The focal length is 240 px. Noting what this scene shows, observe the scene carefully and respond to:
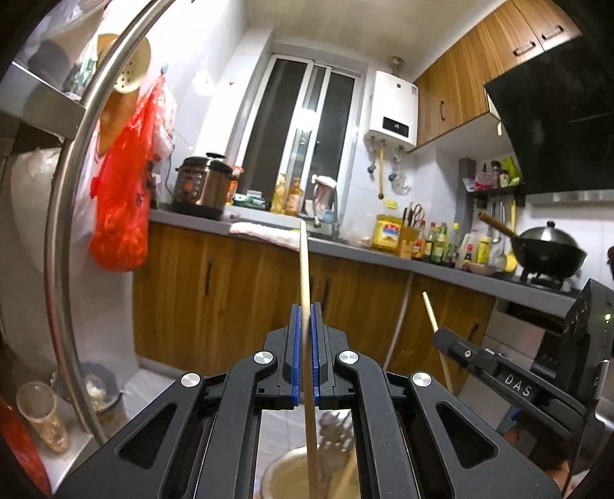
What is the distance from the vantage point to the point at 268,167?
1.522 metres

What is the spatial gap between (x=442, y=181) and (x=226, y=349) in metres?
1.515

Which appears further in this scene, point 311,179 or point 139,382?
point 311,179

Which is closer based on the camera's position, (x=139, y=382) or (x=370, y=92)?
(x=139, y=382)

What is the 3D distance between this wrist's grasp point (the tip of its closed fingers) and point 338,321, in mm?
854

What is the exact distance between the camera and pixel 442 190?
127.4 centimetres

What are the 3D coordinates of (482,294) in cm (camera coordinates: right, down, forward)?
(51.0, 11.8, 54.5)

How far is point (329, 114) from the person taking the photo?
5.137 feet

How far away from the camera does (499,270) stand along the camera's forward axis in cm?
93.3

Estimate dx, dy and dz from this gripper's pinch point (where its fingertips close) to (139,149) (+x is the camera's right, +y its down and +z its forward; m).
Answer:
(-0.470, -0.326, 0.360)

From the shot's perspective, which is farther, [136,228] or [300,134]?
[300,134]

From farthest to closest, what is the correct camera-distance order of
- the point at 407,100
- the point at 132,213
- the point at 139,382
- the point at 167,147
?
the point at 407,100 > the point at 139,382 > the point at 167,147 > the point at 132,213

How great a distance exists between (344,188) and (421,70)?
3.886 feet

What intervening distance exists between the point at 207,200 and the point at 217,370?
755 mm

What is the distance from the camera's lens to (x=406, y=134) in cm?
131.0

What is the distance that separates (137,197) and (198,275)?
0.382m

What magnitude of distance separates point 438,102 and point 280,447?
1.951 metres

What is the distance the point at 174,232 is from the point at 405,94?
5.442ft

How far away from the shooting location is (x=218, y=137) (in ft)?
3.933

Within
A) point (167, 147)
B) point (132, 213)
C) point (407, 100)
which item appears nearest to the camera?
point (132, 213)

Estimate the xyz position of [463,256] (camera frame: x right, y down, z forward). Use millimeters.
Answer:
(859, 17, 1099)

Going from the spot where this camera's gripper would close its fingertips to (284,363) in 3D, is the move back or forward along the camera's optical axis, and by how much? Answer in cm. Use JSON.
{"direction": "back", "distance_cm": 5.4}

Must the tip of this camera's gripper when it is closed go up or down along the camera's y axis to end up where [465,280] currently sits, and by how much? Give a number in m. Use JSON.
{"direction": "down", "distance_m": 0.045}

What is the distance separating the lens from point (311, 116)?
1539 millimetres

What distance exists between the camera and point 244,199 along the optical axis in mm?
1414

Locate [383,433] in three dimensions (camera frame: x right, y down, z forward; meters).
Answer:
(0.019, 0.044, 0.044)

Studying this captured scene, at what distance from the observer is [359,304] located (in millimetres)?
945
